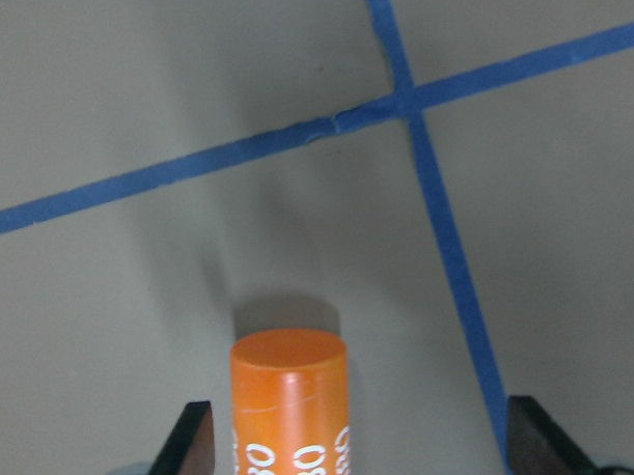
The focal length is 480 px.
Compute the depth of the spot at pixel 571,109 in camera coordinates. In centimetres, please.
19.8 cm
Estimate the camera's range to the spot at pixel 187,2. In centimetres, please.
19.7 cm
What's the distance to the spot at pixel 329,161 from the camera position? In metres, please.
0.203 m
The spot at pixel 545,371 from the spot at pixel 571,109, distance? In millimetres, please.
113 mm
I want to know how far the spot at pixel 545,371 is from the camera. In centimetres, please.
21.1 cm
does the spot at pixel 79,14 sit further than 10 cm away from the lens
Yep
